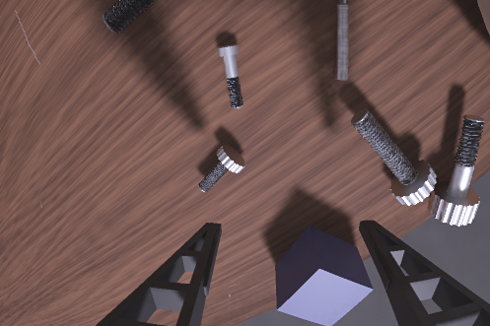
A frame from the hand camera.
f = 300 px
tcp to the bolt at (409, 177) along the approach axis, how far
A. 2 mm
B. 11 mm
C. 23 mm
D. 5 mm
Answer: C
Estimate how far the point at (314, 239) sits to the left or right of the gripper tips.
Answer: Right by 15 mm
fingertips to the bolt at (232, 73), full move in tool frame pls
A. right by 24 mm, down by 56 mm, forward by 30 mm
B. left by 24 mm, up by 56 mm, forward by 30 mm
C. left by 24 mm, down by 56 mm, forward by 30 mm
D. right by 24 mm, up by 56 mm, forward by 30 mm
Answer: B
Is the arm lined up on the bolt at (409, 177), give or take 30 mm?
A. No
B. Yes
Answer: A
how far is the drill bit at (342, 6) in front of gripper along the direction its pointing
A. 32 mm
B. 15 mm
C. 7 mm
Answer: A
